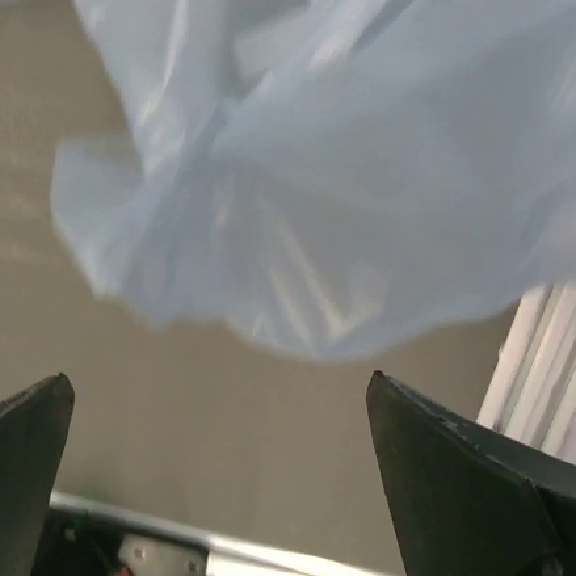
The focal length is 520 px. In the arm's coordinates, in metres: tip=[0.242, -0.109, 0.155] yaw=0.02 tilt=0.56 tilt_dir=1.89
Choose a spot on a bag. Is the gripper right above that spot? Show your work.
Bag: pixel (362, 172)
Spot straight below the gripper: (268, 270)
Error right in the picture ≈ 0.046 m
Error up in the picture ≈ 0.053 m
Picture right, in the arm's axes = (cos(yaw), sin(yaw)) = (cos(0.02), sin(0.02)) = (1.000, 0.020)
Picture up, in the arm's axes = (-sin(yaw), cos(yaw)) = (-0.020, 1.000)
Move = error right · picture right + error up · picture up = 0.046 · (1.000, 0.020) + 0.053 · (-0.020, 1.000) = (0.045, 0.054) m
Target = tip + move = (0.242, -0.109) + (0.045, 0.054) = (0.287, -0.055) m
Distance to move = √(0.045² + 0.054²) = 0.070 m
Lined up (within 0.02 m)? 0.070 ≥ 0.02, so no
